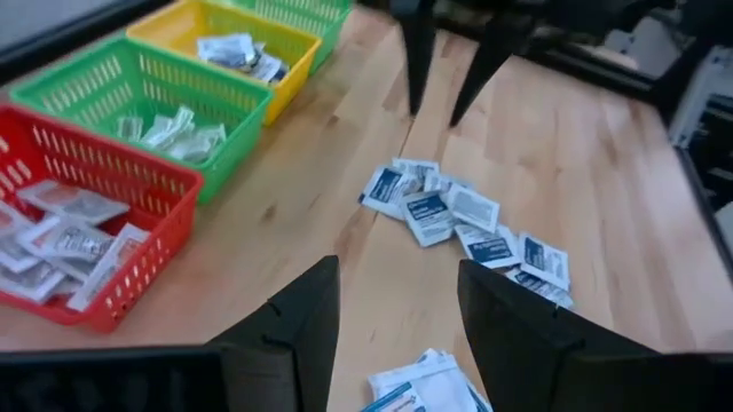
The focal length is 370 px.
Prompt: Suppose someone nudged the white sachet at column 543, row 258 farther from the gripper. In the camera's view, would it shift left or right?
Response: Right.

Prompt: Left or right: which direction should I push the yellow bin at column 189, row 21 to close its gap with the photo's centre line?
Response: Right.

